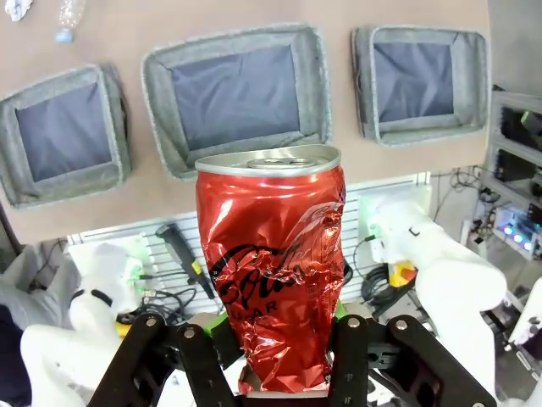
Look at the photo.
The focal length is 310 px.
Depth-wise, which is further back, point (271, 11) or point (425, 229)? point (425, 229)
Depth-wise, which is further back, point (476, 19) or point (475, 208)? point (475, 208)
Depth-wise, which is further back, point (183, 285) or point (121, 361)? point (183, 285)
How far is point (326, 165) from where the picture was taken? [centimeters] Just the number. 10
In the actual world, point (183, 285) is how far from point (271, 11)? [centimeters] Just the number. 72
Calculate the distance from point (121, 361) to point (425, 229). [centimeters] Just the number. 72
